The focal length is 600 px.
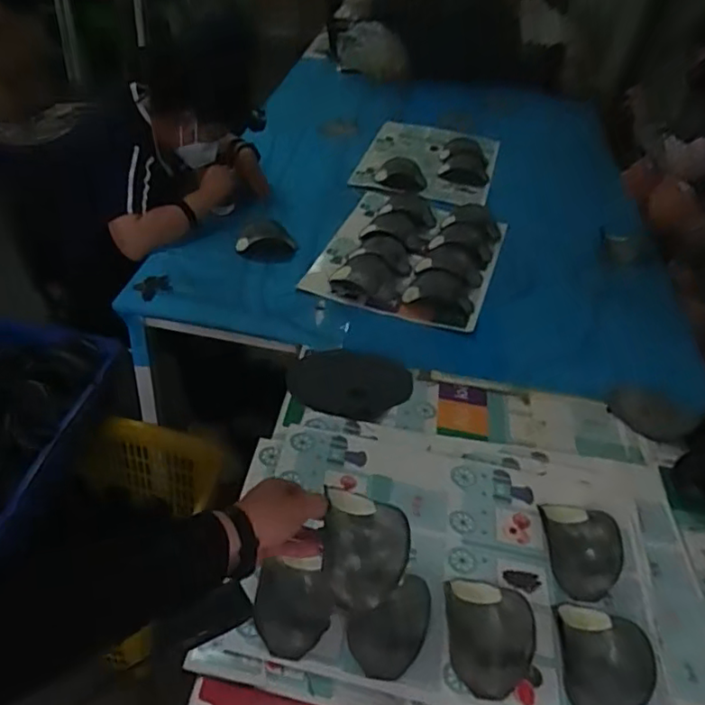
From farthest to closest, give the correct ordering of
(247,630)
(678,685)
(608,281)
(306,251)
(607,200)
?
1. (607,200)
2. (608,281)
3. (306,251)
4. (678,685)
5. (247,630)

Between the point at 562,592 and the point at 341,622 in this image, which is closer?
the point at 341,622

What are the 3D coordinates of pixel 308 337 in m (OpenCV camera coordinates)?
(-0.095, -0.030, 1.248)

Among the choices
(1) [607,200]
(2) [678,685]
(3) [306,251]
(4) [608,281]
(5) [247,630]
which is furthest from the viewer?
(1) [607,200]

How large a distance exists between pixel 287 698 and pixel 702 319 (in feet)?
4.802

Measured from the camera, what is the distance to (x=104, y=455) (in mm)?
1533

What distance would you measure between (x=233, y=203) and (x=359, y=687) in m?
1.240

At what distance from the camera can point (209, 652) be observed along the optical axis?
711mm

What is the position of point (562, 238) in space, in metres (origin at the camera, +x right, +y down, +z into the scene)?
(0.568, -0.315, 1.778)

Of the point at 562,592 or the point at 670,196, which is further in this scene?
the point at 670,196

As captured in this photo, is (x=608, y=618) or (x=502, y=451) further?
(x=502, y=451)

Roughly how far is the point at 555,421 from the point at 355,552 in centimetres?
59.9

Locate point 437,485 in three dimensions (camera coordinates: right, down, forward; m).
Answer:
(0.130, 0.212, 0.982)

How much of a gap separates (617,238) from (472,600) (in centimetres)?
128.6

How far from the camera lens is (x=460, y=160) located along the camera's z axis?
205.3cm

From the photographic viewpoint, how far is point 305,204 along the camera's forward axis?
181.8cm

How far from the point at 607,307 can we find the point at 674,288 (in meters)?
0.258

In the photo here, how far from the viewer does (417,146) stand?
2224mm

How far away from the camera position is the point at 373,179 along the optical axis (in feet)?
6.339

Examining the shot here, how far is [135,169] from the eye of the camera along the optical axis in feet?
4.936

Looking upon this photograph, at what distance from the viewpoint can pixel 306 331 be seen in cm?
125.4

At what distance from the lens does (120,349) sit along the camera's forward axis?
1.452m

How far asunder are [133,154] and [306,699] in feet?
4.281
